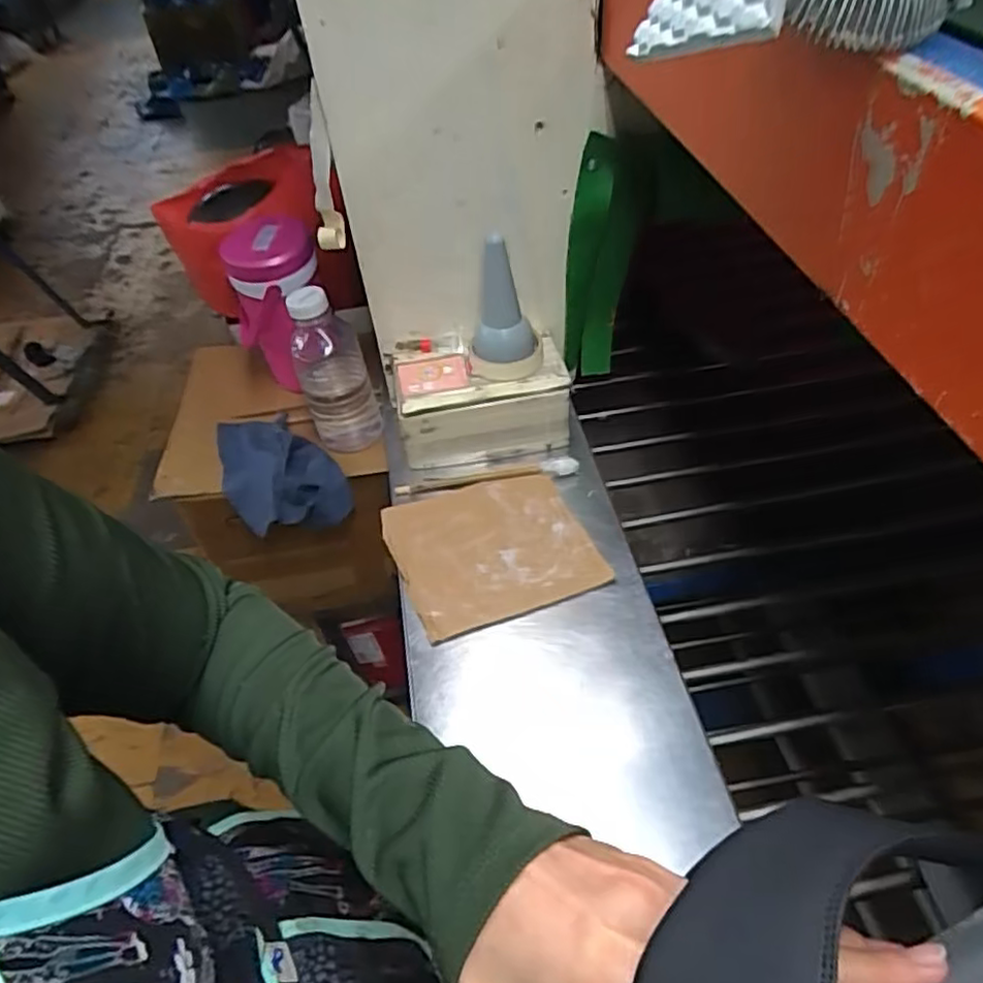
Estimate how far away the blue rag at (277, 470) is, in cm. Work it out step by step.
Opposite edges: (221, 487), (350, 487)
Real size ≈ 17.9 cm
Apparent size = 350 − 221 = 129 px
Focal length ≈ 680 px
Distance = focal length × real size ÷ apparent size = 680 × 17.9 ÷ 129 = 94.4 cm
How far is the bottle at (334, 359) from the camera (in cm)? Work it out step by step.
Opposite edges: (303, 286), (358, 451)
Real size ≈ 22.5 cm
Apparent size = √((358 − 303)² + (451 − 286)²) = 174 px
Distance = focal length × real size ÷ apparent size = 680 × 22.5 ÷ 174 = 87.9 cm
